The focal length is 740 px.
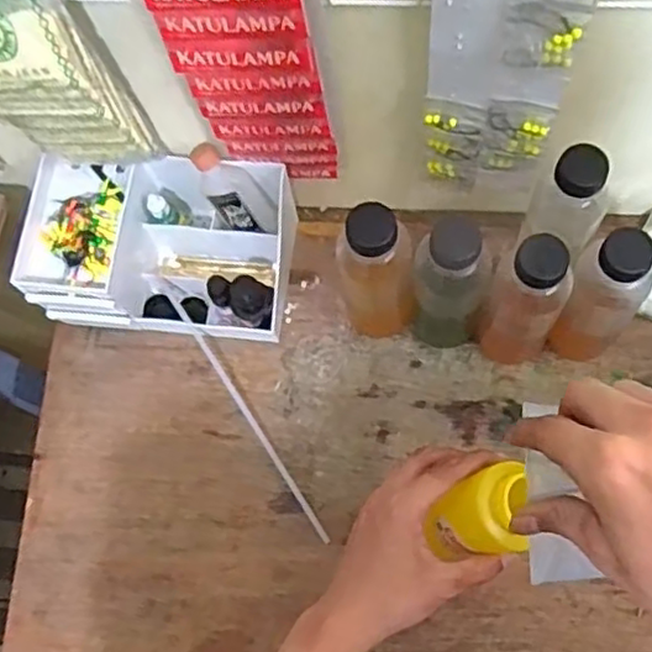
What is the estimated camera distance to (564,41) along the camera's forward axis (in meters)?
0.48

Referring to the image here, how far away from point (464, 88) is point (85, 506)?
0.51 m

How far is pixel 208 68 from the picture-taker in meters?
0.55

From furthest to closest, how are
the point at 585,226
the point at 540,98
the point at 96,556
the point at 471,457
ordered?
1. the point at 96,556
2. the point at 585,226
3. the point at 540,98
4. the point at 471,457

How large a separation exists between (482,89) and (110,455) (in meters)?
0.47

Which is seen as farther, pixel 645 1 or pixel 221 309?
pixel 221 309

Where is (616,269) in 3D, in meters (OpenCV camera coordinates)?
(0.218, -0.042, 0.542)

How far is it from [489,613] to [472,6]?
1.621ft

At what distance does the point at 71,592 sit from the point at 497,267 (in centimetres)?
48.5

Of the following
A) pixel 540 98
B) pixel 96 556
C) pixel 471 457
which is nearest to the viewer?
pixel 471 457

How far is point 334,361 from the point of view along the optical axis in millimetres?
736

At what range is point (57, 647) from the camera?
66.7cm

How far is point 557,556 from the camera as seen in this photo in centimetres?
36.8

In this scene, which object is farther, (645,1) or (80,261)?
(80,261)

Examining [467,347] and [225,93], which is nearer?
[225,93]

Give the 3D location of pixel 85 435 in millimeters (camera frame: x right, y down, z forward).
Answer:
(-232, 108, 731)

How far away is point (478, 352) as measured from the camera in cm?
71.9

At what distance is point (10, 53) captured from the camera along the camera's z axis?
530 mm

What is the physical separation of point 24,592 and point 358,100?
20.98 inches

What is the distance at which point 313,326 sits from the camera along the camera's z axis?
2.460 ft

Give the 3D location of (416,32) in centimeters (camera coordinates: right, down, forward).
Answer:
(6.8, -21.3, 56.2)

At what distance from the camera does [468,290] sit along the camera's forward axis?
2.043ft

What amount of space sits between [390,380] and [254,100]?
286 millimetres
